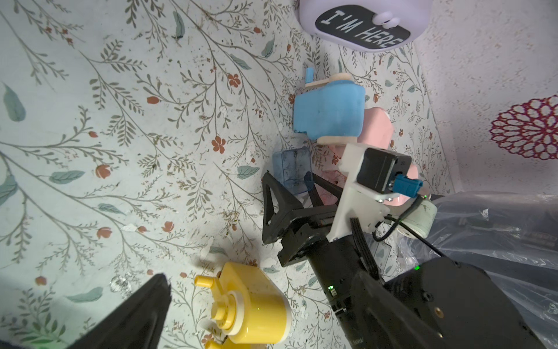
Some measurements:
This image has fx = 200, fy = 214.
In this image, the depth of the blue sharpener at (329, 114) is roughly 22.8cm.
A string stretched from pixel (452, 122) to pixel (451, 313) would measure 60.5cm.
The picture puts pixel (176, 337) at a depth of 23.7cm.
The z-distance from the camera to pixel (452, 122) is 52.6cm.
